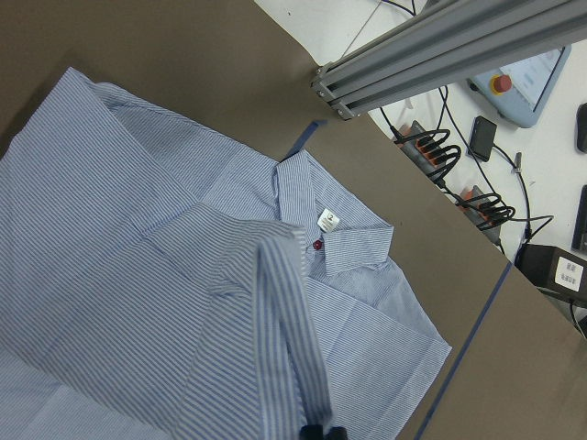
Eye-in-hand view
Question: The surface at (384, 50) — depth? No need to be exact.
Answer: 389 mm

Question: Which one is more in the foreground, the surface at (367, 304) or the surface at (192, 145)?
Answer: the surface at (192, 145)

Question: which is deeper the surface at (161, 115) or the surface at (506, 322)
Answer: the surface at (506, 322)

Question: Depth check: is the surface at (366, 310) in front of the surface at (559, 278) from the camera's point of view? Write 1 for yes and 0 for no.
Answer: 1

